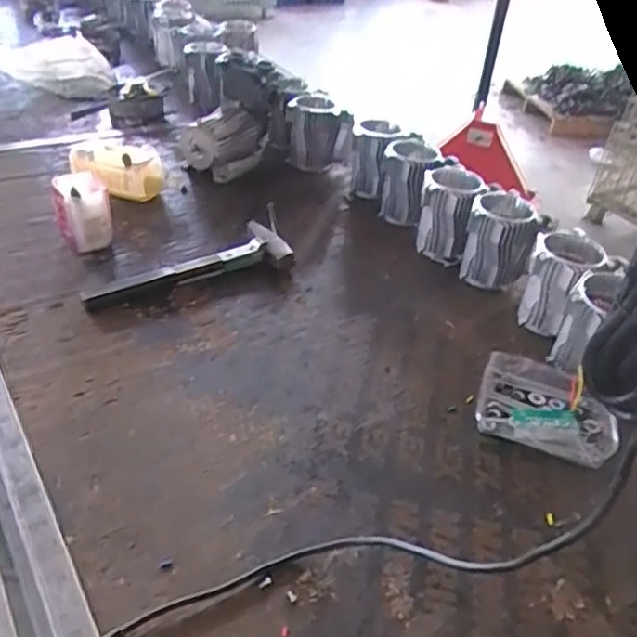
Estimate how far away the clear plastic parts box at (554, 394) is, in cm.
88.2
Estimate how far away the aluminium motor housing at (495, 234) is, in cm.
108.0
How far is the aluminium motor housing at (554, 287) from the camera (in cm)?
100.1
